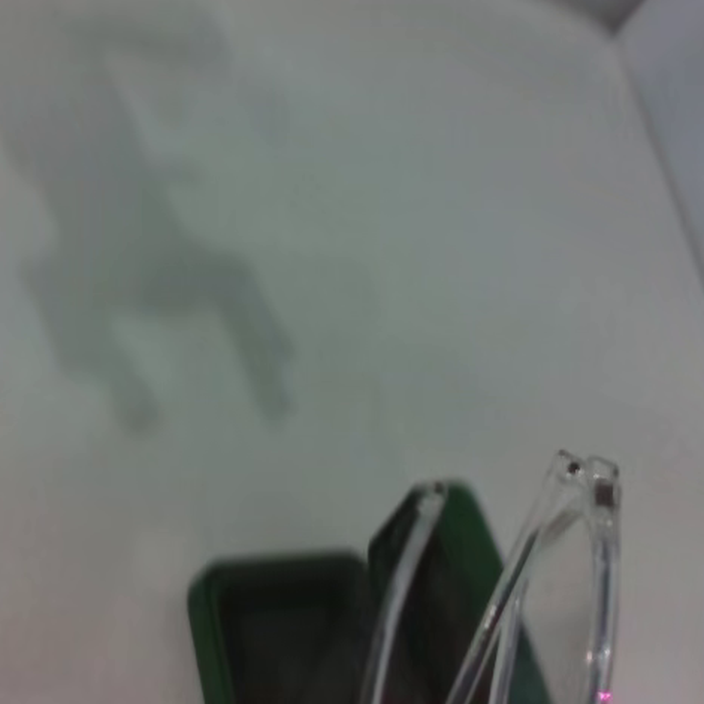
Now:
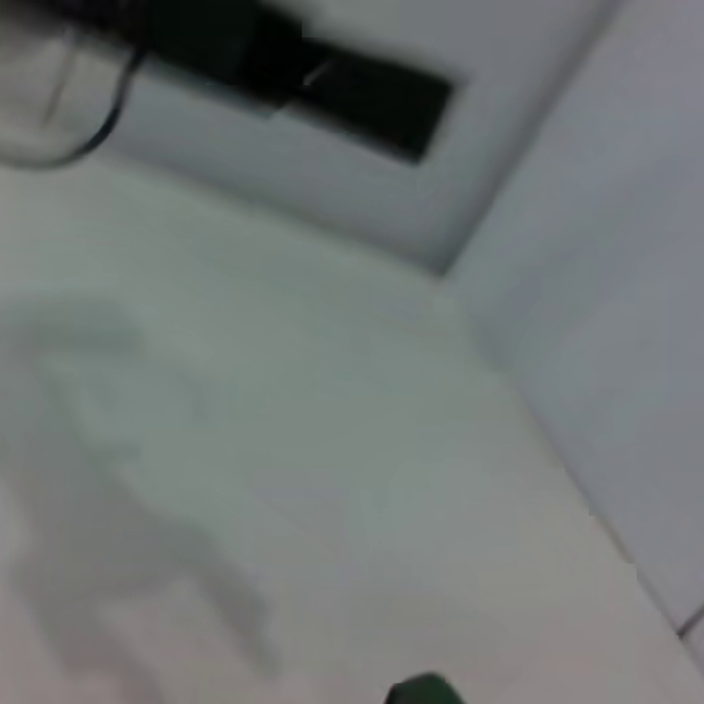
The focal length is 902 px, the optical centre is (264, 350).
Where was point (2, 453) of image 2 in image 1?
[51, 195]
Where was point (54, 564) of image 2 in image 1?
[92, 318]
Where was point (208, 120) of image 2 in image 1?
out of view
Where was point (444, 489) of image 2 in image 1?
[531, 286]
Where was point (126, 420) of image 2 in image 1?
[190, 174]
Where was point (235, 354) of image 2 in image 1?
[326, 110]
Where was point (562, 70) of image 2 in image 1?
out of view
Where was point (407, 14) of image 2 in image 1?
out of view
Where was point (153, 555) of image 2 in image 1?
[197, 321]
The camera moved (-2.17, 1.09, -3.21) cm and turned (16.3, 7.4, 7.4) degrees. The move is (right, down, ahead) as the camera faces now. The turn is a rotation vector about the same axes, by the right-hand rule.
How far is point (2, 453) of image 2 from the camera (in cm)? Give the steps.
Match in image 1: (51, 195)
Lens distortion: small
Corrected for the turn = (51, 195) rotated by (-16.3, -7.4, -7.4) degrees = (-78, 490)
Parallax in x = -78 - 2 = -80 px
Pixels from centre = -78 - 264 = -342 px
Depth = (focal length * move right - pixels from centre * move ahead) / parallax = (902 * (-2.17) - (-342) * (-3.21)) / (-80) = (-1957.34 - 1097.82) / (-80) = -3055.16 / (-80) = 38.2 cm
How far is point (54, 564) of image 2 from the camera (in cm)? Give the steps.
Match in image 1: (92, 318)
Lens distortion: small
Corrected for the turn = (92, 318) rotated by (-16.3, -7.4, -7.4) degrees = (-27, 615)
Parallax in x = -27 - 54 = -81 px
Pixels from centre = -27 - 264 = -291 px
Depth = (focal length * move right - pixels from centre * move ahead) / parallax = (902 * (-2.17) - (-291) * (-3.21)) / (-81) = (-1957.34 - 934.11) / (-81) = -2891.45 / (-81) = 35.7 cm
